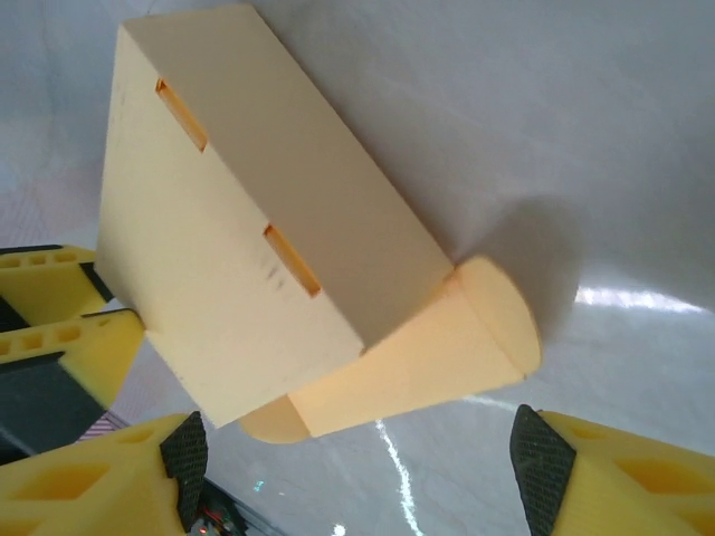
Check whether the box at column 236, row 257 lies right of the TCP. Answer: No
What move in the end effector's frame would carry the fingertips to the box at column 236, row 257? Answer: Left 1.4 inches / up 0.8 inches / forward 1.8 inches
